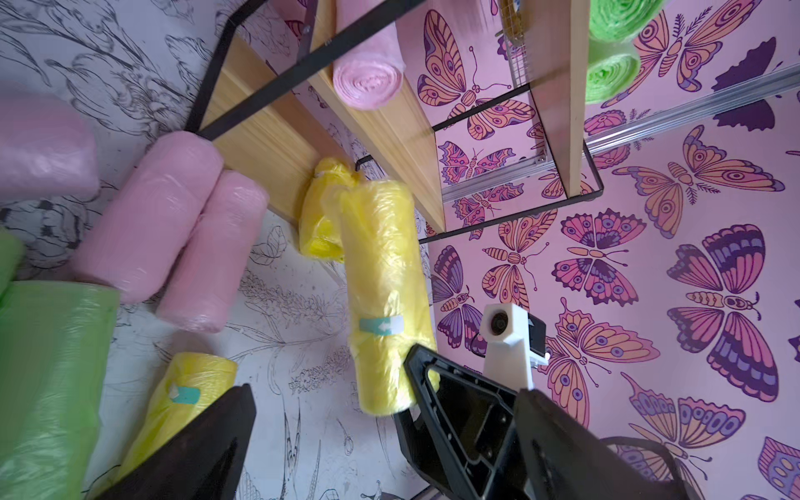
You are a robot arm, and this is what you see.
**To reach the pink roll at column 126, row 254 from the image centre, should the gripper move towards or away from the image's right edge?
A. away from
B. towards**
A. away from

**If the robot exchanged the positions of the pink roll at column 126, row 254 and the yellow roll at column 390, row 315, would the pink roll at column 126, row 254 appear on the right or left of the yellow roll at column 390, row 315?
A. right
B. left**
A. right

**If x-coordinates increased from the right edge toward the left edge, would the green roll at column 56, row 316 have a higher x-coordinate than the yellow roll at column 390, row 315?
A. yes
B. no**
A. yes

